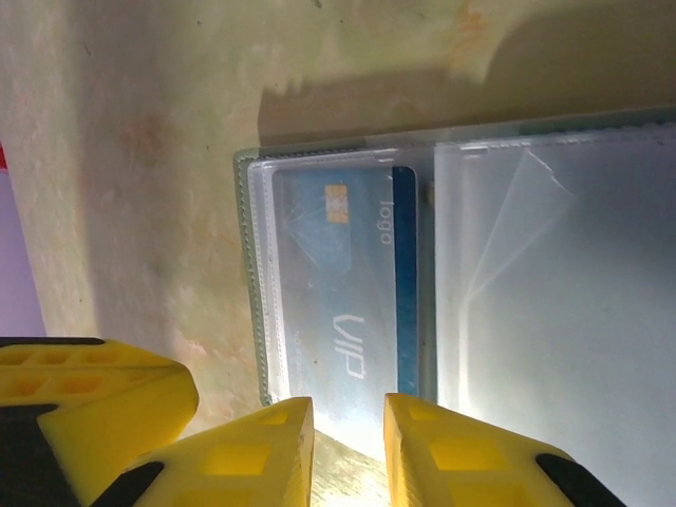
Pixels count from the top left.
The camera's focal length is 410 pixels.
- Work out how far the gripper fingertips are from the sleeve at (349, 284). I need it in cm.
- 4.0 cm
